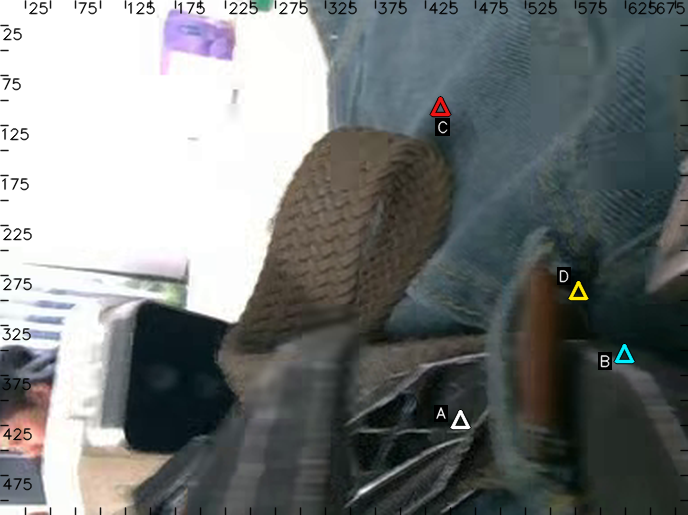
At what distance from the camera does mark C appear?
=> Mark C is at a depth of 21.6 cm.
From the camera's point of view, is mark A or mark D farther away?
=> For mark D versus mark A, the deeper object is mark A.
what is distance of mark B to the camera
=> The distance from the camera to mark B is 8.6 cm.
